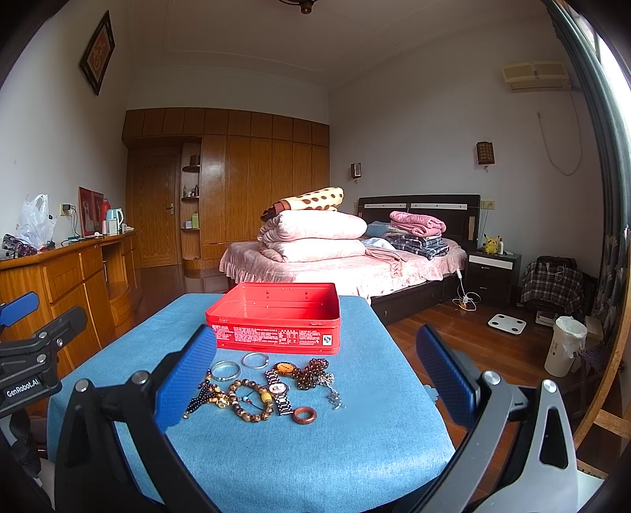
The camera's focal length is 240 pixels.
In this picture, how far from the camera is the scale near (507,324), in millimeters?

1360 millimeters

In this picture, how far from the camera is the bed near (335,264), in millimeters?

1480 millimeters

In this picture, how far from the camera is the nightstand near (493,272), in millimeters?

1740 millimeters

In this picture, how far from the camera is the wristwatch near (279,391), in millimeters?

297 millimeters

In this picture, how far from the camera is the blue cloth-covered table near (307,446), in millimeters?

209 millimeters

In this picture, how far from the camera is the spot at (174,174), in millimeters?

3418 millimeters

